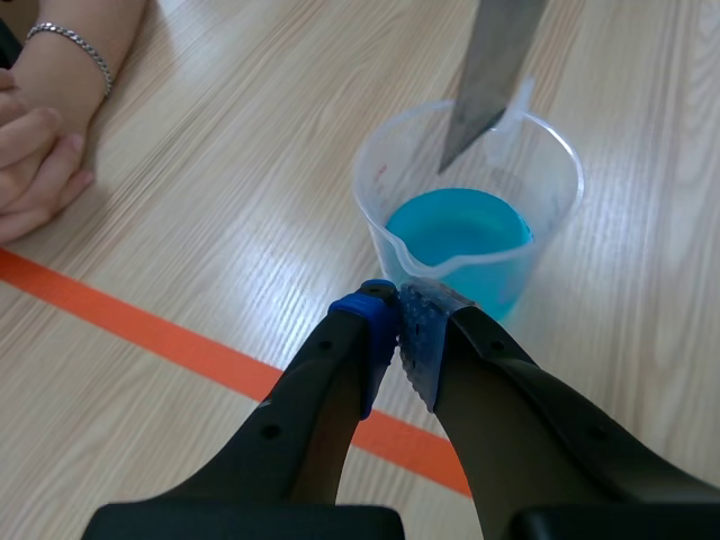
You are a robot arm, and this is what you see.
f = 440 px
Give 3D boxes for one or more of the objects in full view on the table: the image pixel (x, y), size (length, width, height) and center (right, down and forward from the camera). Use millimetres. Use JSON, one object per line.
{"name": "clear plastic beaker", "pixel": [523, 162], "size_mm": [88, 88, 85], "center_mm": [49, -18, 221]}

